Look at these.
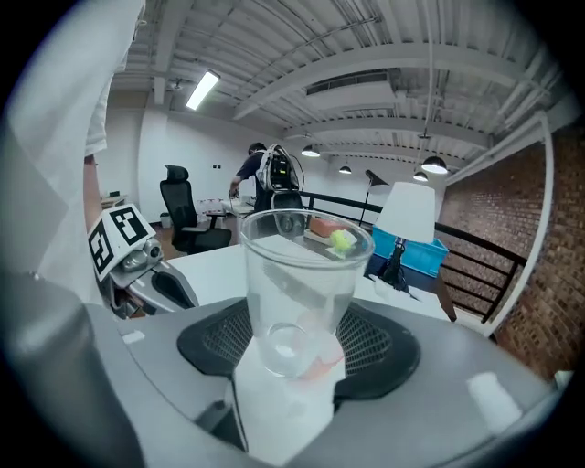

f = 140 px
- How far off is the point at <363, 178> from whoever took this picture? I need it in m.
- 4.90 m
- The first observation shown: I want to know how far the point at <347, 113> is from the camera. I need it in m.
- 2.61 m
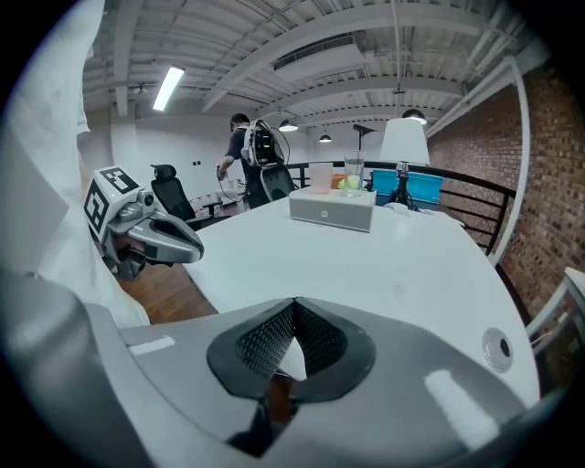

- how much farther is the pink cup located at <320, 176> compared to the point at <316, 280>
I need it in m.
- 0.19 m
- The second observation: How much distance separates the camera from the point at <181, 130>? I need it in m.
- 2.28 m
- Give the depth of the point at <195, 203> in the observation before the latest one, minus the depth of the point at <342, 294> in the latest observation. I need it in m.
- 2.82 m
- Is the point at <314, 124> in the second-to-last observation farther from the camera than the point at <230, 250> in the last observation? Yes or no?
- yes
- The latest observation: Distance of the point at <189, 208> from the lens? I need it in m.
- 1.26 m
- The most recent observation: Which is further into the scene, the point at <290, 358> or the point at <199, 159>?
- the point at <199, 159>
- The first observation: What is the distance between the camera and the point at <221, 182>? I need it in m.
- 3.34 m
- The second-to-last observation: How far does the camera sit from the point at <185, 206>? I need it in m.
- 1.21 m
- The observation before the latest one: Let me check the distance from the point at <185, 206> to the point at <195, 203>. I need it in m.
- 2.26 m
